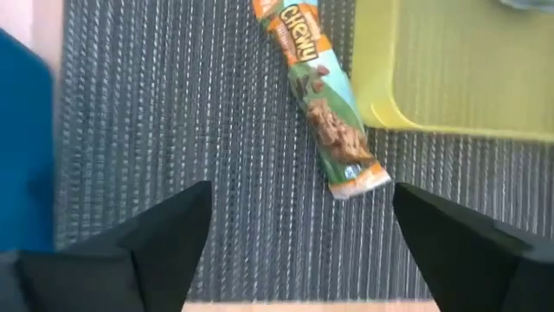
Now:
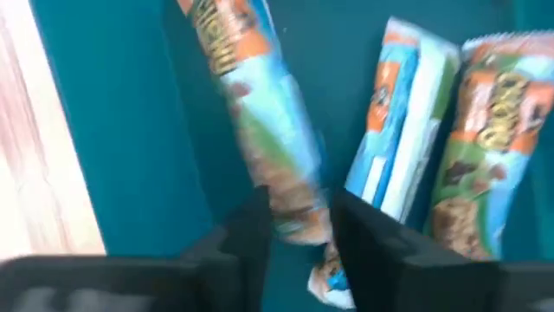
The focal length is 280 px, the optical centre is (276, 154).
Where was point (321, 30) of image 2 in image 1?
out of view
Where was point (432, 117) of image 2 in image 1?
out of view
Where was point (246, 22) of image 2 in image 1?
out of view
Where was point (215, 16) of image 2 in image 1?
out of view
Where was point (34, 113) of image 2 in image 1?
out of view
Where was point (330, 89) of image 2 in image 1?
out of view
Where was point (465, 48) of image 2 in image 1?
out of view
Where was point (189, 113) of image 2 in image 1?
out of view
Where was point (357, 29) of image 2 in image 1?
out of view
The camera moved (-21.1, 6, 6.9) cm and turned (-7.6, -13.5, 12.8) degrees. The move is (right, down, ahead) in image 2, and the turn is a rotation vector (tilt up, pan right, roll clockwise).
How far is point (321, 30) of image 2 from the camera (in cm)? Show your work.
In image 1: out of view, so can't triangulate
Estimated depth ≈ 13.8 cm
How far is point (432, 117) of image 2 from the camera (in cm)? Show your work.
In image 1: out of view, so can't triangulate
Estimated depth ≈ 11.8 cm
